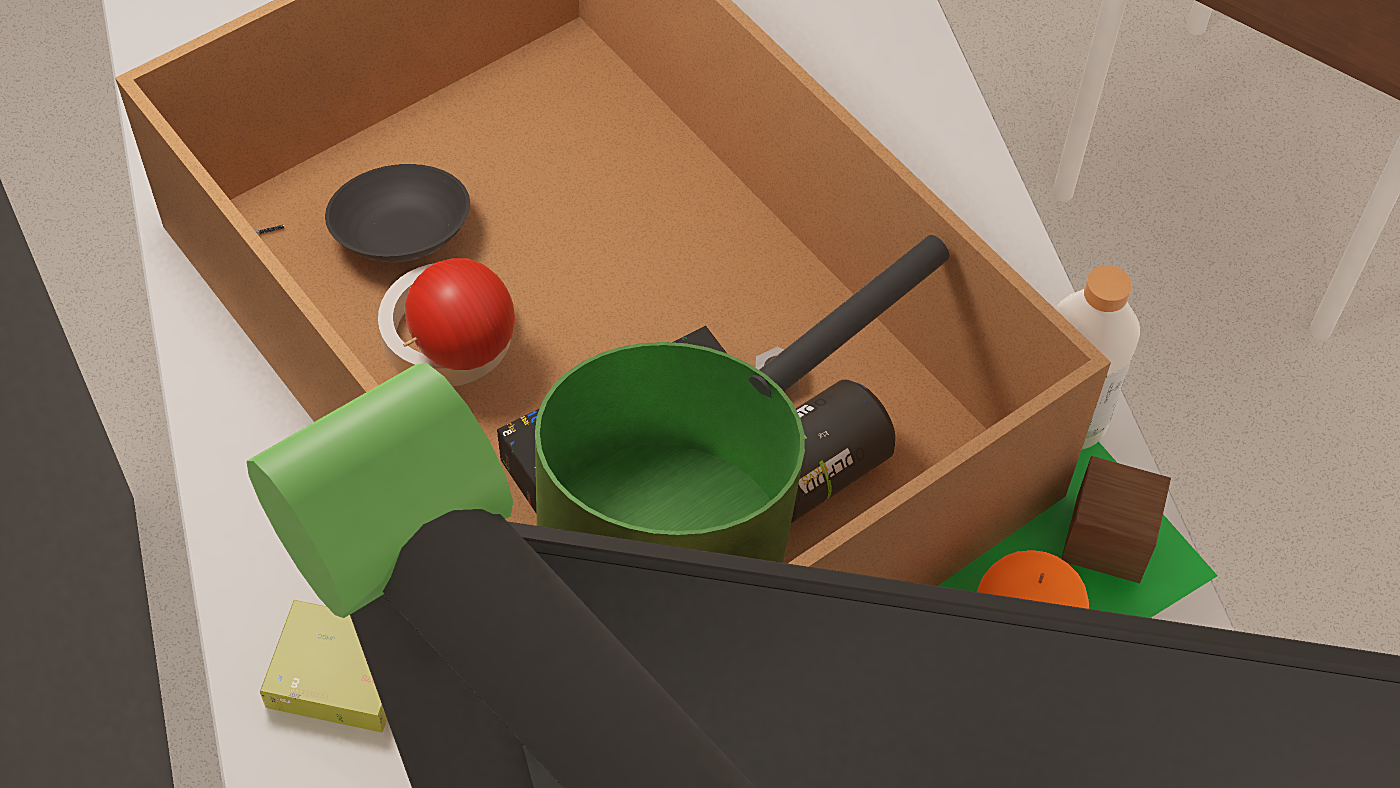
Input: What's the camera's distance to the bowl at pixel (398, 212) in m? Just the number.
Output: 1.56
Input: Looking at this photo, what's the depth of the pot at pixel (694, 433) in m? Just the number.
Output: 1.37
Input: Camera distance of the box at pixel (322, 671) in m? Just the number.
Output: 1.32
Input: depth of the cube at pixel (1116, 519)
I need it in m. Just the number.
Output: 1.37
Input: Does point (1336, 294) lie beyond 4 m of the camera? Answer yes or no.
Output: No
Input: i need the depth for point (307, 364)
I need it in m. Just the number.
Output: 1.38
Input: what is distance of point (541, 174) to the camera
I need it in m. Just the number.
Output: 1.59
